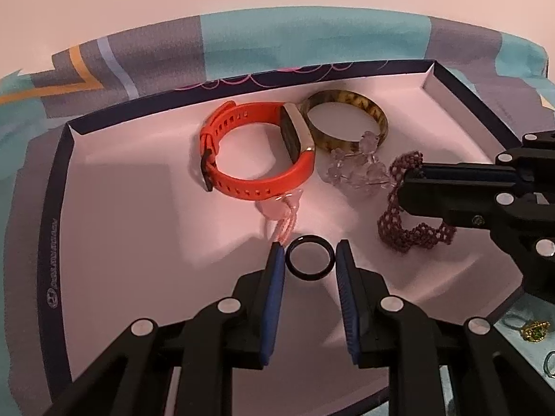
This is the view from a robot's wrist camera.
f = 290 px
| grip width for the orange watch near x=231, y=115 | 6.2cm. |
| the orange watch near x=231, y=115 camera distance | 17.5cm. |
